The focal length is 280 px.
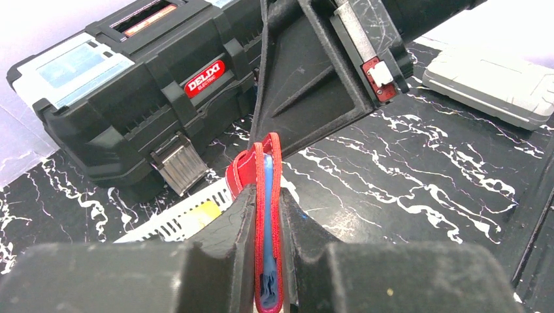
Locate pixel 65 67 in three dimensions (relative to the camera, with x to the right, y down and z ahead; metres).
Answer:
(-0.271, -0.121, 0.366)

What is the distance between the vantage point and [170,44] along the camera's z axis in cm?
37.1

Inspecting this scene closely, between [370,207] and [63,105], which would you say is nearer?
[63,105]

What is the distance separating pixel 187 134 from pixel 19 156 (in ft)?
1.205

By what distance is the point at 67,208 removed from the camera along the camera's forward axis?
48.6 cm

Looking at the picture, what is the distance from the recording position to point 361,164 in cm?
46.9

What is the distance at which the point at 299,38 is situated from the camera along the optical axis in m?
0.137

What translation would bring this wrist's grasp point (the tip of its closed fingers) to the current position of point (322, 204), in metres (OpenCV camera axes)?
(0.080, 0.052, 0.287)

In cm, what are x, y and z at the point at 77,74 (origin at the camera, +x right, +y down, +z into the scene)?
(-24.6, -10.7, 35.4)

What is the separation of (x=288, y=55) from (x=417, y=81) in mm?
519

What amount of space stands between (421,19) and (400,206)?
1.139 ft

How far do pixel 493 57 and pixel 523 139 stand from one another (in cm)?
16.4

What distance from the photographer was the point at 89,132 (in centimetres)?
33.4

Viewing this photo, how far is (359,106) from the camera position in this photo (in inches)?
4.64

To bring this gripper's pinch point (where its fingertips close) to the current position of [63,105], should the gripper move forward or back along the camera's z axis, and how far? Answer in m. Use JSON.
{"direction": "forward", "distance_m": 0.170}

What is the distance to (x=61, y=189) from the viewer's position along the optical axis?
1.681ft

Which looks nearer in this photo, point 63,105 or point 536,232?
point 63,105

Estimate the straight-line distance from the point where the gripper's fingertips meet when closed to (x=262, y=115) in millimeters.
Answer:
44

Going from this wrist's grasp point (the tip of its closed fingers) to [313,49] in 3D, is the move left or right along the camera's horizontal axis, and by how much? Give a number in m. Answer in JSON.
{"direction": "right", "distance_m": 0.022}

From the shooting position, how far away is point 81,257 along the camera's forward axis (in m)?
0.032

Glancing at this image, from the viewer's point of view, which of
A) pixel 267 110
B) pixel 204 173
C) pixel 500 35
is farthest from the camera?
pixel 500 35

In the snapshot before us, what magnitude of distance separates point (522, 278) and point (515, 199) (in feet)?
0.371

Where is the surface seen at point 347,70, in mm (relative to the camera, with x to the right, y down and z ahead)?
(32, -38, 121)

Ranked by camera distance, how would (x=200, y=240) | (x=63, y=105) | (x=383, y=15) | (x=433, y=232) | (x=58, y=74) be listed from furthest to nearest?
(x=433, y=232) → (x=58, y=74) → (x=63, y=105) → (x=383, y=15) → (x=200, y=240)

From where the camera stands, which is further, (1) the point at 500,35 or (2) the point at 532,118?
(1) the point at 500,35

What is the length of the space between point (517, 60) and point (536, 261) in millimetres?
354

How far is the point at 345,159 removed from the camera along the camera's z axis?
0.479 meters
